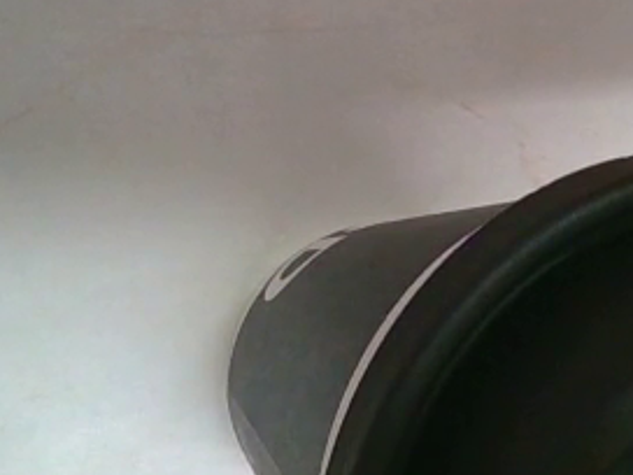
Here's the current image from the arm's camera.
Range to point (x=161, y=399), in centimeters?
around 19.4 centimeters
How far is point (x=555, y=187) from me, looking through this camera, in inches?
around 3.8 inches
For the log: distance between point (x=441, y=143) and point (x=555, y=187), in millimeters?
around 114 millimeters
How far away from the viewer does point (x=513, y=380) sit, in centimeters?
around 8.6 centimeters
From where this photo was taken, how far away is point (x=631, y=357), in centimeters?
around 8.1 centimeters
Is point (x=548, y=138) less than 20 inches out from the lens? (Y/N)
Y
